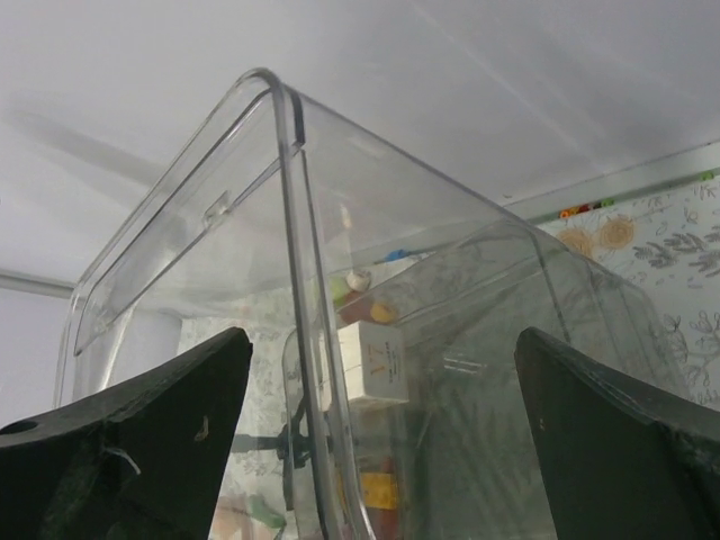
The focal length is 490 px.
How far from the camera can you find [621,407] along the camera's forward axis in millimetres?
80

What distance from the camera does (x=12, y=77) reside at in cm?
35.7

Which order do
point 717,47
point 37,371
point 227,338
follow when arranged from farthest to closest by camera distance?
point 37,371
point 717,47
point 227,338

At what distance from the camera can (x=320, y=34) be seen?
0.29 meters

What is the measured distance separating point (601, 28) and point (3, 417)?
1.04m

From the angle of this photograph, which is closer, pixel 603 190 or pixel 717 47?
pixel 717 47

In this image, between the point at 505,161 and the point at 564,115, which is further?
the point at 505,161

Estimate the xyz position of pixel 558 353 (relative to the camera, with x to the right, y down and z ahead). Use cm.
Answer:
(4.7, 2.0, 11.1)

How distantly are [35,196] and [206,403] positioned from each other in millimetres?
557

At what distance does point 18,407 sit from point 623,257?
99.0cm

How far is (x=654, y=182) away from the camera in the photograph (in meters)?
0.38

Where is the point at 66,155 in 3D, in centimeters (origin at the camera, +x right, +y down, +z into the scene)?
(-26.9, -10.5, 46.0)

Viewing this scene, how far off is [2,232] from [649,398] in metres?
0.81

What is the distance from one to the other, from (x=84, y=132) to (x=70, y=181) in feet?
0.38

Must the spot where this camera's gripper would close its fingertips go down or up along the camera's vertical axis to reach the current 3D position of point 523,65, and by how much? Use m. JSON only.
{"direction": "up", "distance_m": 0.149}

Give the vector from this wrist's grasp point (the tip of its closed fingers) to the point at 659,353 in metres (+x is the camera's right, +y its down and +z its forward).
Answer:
(0.203, 0.039, 0.179)

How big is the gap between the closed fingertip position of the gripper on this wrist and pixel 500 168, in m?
0.32

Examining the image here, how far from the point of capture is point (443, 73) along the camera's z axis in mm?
316

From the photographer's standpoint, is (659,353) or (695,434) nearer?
(695,434)

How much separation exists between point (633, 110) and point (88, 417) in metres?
0.37

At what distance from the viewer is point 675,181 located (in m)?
0.36

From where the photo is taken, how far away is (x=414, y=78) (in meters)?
0.32

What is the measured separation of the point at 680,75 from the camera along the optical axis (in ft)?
0.97

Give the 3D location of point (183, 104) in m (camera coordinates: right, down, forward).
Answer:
(-0.131, -0.124, 0.370)

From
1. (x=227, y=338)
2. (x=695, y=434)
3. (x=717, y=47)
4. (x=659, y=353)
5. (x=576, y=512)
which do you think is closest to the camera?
(x=695, y=434)

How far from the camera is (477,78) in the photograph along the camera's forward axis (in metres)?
0.32

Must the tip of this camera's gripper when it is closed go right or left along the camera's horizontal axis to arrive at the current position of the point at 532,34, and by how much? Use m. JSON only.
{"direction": "right", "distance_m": 0.093}
